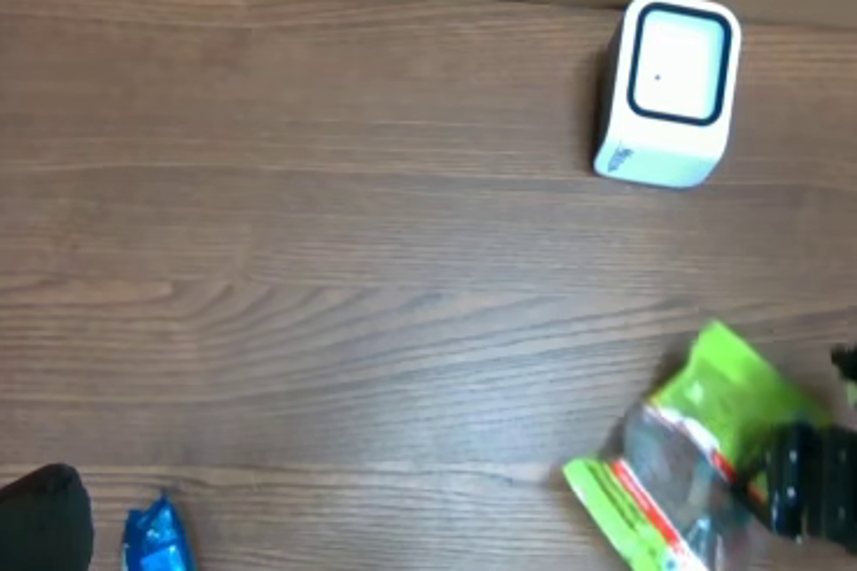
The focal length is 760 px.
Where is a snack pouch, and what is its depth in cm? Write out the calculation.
Location: (657, 497)
Endpoints: (626, 562), (799, 392)
Size in the image = √((799 - 626)² + (562 - 392)²) = 243 px
Physical size ≈ 17.4 cm
Distance = focal length · physical size / size in the image = 760 · 17.4 / 243 = 54.4 cm
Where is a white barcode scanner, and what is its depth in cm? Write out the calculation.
Location: (678, 40)
Endpoints: (606, 81), (732, 100)
Size in the image = √((732 - 606)² + (100 - 81)²) = 127 px
Physical size ≈ 9.5 cm
Distance = focal length · physical size / size in the image = 760 · 9.5 / 127 = 56.9 cm
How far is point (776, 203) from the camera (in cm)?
61.4
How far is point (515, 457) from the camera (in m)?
0.520
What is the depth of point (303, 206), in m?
0.556
